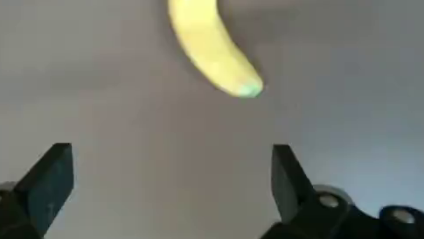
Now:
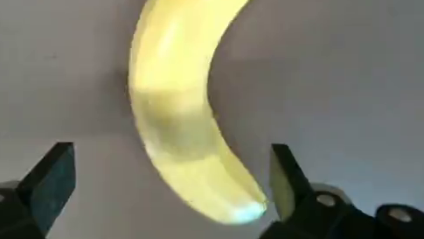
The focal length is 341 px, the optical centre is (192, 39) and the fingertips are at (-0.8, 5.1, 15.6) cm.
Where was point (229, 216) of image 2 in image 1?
[238, 89]
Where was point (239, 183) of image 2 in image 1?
[243, 67]
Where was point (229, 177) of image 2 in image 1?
[236, 63]
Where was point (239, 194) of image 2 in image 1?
[244, 75]
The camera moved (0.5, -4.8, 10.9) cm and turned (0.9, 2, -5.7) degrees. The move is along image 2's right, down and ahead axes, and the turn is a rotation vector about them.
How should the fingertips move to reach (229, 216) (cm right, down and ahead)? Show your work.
Same point in image 1: (238, 89)
Lens distortion: small
Corrected for the turn = (238, 89) rotated by (-0.9, -2, 5.7) degrees = (221, 98)
Parallax in y = 98 - 216 = -118 px
Pixels from centre = 98 - 39 = 59 px
Depth = (focal length · move down - pixels from centre · move ahead) / parallax = (341 · (-4.8) - 59 · 10.9) / (-118) = (-1636.8 - 643.1) / (-118) = -2279.9 / (-118) = 19.3 cm
Right of the camera ≈ 2.1 cm
Down from the camera ≈ 10.2 cm
From the fingertips = (right, down, depth) - fingertips = (2.1, 10.2, 19.3) - (-0.8, 5.1, 15.6) = (2.9, 5.1, 3.7) cm
Between the fingers? no
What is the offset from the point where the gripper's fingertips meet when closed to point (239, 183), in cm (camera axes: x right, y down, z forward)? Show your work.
Same point in image 1: (243, 67)
Lens distortion: small
Corrected for the turn = (243, 67) rotated by (-0.9, -2, 5.7) degrees = (228, 77)
Parallax in y = 77 - 183 = -106 px
Pixels from centre = 77 - 39 = 38 px
Depth = (focal length · move down - pixels from centre · move ahead) / parallax = (341 · (-4.8) - 38 · 10.9) / (-106) = (-1636.8 - 414.2) / (-106) = -2051 / (-106) = 19.3 cm
Right of the camera = (x - centre x) · depth / focal length = (239 - 192) · 19.3 / 341 = 2.7 cm
Down from the camera = (y - centre y) · depth / focal length = (183 - 39) · 19.3 / 341 = 8.2 cm
From the fingertips = (right, down, depth) - fingertips = (2.7, 8.2, 19.3) - (-0.8, 5.1, 15.6) = (3.5, 3.1, 3.7) cm
Between the fingers? no
